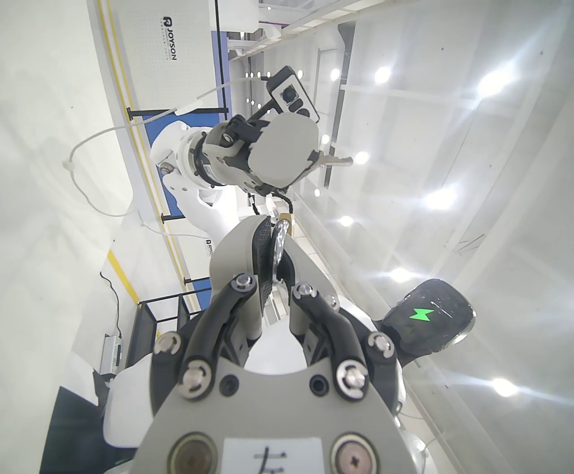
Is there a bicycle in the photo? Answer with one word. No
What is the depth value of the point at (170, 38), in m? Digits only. 2.00
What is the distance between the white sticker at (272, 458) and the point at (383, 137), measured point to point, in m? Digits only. 5.10
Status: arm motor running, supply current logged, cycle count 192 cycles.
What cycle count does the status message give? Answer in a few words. 192 cycles
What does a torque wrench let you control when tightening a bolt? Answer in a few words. How tightly it is turned
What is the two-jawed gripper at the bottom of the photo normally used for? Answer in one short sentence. It is used to grasp and hold objects.
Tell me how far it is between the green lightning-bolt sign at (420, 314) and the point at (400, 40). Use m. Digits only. 4.95
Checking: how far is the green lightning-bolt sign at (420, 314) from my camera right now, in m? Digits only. 0.53
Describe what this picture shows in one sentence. A robot gripper is seen close up in a bright indoor space with white walls, ceiling lights and another robot arm in view.
